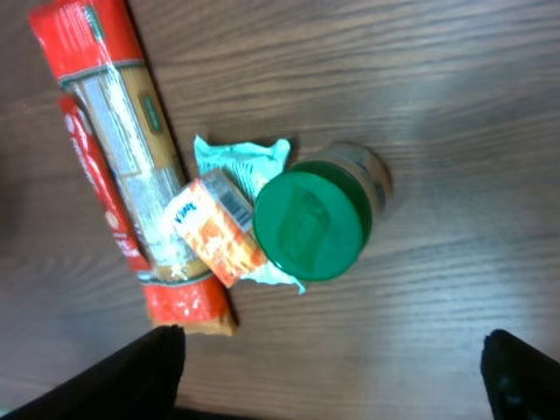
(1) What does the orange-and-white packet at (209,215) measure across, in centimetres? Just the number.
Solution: 7.2
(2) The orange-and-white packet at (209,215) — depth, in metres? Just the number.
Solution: 0.254
